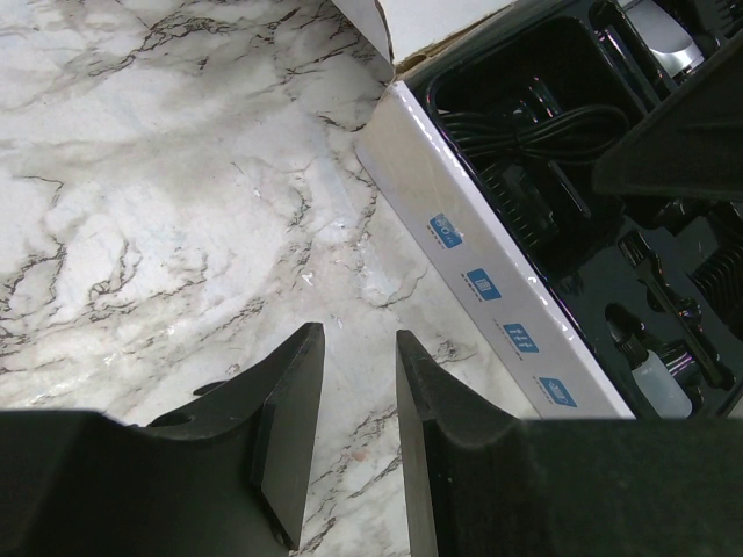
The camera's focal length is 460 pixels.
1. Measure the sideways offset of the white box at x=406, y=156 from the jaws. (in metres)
right: 0.020 m
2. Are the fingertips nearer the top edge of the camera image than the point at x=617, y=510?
yes
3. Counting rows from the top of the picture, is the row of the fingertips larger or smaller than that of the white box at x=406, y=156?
larger
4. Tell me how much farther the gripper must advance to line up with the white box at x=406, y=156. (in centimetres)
8.4 cm
